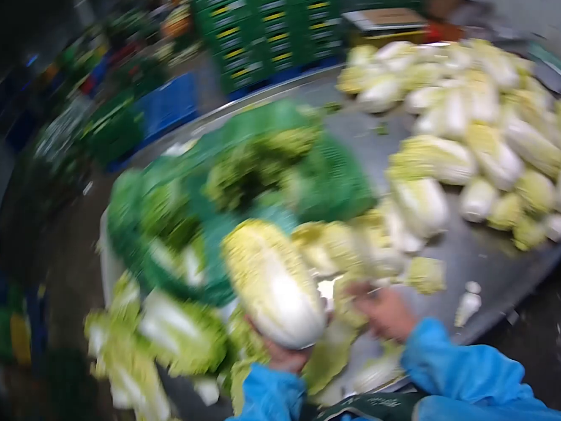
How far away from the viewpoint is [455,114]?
0.593 meters

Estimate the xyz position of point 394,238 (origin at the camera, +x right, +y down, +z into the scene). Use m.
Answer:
(0.274, 0.072, 0.585)

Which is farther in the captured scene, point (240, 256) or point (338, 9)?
point (338, 9)

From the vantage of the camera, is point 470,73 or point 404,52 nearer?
point 470,73

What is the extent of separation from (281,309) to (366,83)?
837 mm

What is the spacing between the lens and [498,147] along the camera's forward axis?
1.567ft

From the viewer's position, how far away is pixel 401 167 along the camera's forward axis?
0.599m

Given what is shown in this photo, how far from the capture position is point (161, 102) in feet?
7.220

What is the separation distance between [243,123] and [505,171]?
0.746m

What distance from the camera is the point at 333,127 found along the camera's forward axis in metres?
0.835

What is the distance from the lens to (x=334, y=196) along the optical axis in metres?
0.593

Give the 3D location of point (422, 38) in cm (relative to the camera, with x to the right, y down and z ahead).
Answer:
(99.3, -129.4, 139.7)

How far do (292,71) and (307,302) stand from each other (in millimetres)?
2215

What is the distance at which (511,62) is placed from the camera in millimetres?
455

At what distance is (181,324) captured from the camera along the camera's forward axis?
23.17 inches

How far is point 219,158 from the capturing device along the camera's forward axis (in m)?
0.677

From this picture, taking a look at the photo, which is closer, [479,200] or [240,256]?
[240,256]

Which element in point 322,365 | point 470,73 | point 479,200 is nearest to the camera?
point 322,365

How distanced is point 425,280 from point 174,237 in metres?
0.694

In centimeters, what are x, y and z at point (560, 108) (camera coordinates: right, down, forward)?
(75.2, -28.1, 34.6)

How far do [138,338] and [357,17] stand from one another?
2275mm

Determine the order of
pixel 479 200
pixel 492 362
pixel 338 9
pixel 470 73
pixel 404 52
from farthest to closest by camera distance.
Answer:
pixel 338 9 → pixel 404 52 → pixel 470 73 → pixel 479 200 → pixel 492 362

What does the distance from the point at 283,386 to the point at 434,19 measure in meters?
2.600
